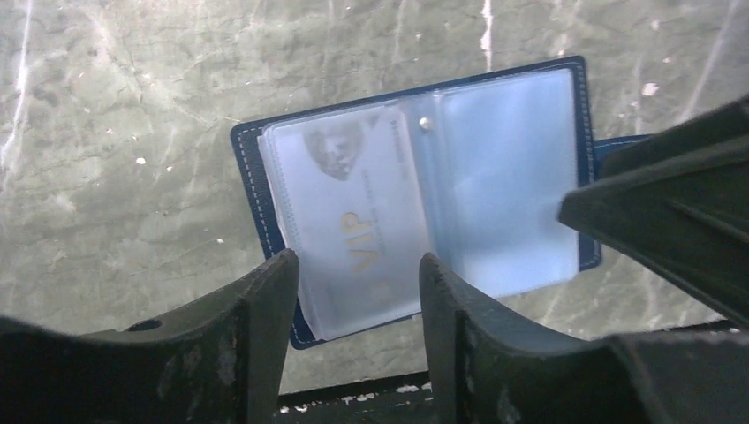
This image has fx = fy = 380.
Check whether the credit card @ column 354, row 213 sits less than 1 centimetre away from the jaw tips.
no
